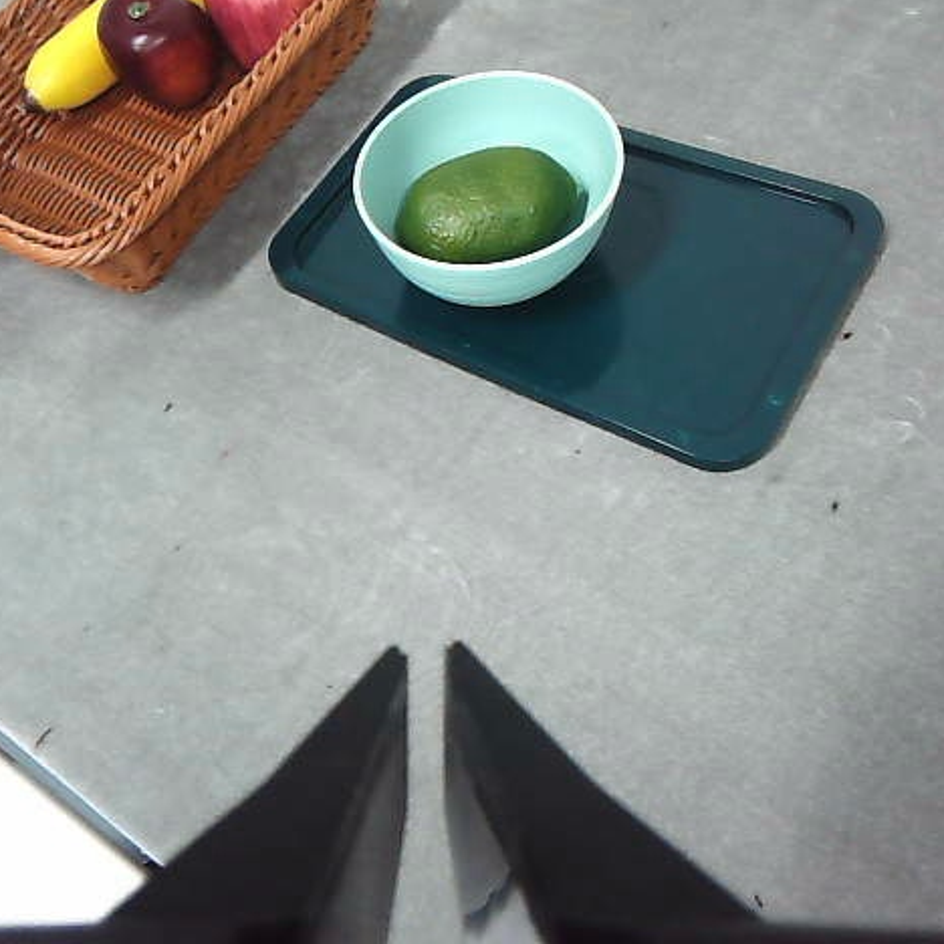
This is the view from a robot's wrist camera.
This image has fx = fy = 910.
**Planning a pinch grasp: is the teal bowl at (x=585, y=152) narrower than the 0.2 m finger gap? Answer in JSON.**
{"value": true}

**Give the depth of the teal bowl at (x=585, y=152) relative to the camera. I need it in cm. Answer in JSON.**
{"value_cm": 41.5}

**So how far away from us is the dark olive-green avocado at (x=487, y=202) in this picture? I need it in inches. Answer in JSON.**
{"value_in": 15.7}

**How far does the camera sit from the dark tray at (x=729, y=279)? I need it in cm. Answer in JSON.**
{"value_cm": 42.1}

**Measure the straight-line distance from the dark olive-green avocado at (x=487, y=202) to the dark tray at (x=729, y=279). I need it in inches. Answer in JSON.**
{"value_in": 4.7}

